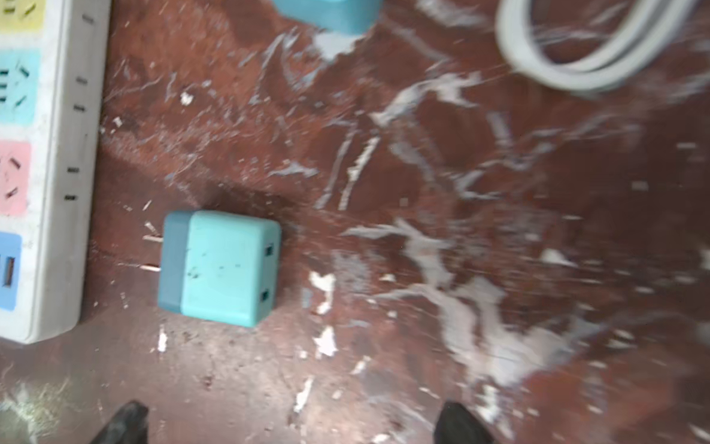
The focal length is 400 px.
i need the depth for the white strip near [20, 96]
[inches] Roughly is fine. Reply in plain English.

The camera sees the white strip near [20, 96] at a depth of 7 inches.

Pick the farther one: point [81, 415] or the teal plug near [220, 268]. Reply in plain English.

Of the two, point [81, 415] and the teal plug near [220, 268], the farther is point [81, 415].

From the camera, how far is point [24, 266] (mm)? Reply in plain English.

The z-distance from the camera to point [24, 266] is 170 millimetres.

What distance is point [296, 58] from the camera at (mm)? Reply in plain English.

The camera sees point [296, 58] at a depth of 180 millimetres.

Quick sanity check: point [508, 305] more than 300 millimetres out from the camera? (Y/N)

N

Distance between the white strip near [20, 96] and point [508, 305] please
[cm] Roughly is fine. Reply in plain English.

From the white strip near [20, 96] to point [508, 305] it is 23 centimetres.

